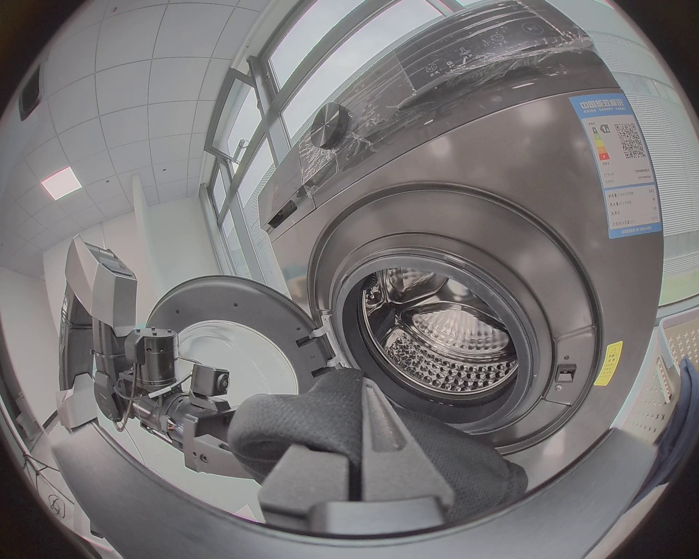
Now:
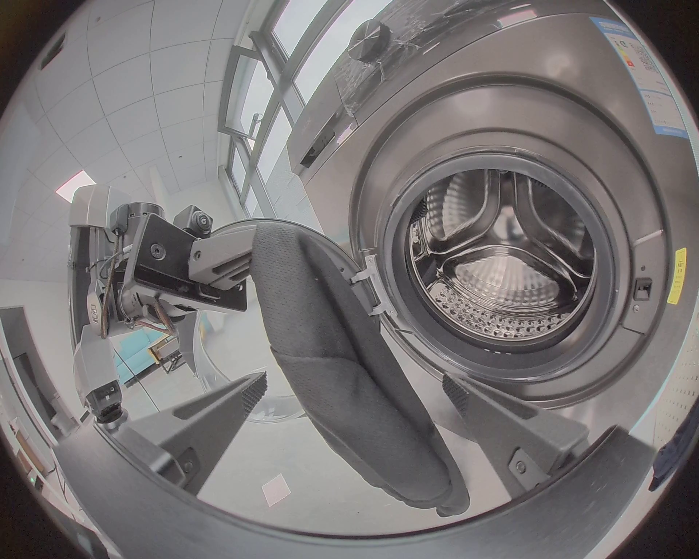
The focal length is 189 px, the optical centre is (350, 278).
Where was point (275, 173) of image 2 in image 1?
[253, 199]
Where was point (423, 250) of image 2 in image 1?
[383, 299]
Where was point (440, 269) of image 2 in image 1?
[399, 317]
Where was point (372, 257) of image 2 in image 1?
[328, 317]
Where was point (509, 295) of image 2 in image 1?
[463, 342]
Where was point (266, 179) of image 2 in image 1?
[245, 203]
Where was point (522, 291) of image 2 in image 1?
[475, 338]
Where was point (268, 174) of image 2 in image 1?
[247, 199]
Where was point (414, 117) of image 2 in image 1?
[362, 210]
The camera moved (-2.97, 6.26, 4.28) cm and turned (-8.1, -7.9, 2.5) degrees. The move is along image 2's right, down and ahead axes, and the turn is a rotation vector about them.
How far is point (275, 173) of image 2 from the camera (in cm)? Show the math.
In image 1: (253, 199)
Lens distortion: too large to triangulate
Estimated depth ≈ 201.7 cm
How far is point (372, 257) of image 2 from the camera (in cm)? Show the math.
In image 1: (328, 317)
Lens distortion: small
Without the rotation = (328, 317) rotated by (8.1, 7.9, -2.5) degrees = (355, 290)
Shift in y = 290 - 257 = 33 px
Pixels from centre = 290 - 278 = 12 px
Depth = (focal length * move down - pixels from centre * move ahead) / shift = (189 * 6.26 - 12 * 4.28) / 33 = (1183.14 - 51.36) / 33 = 1131.78 / 33 = 34.3 cm
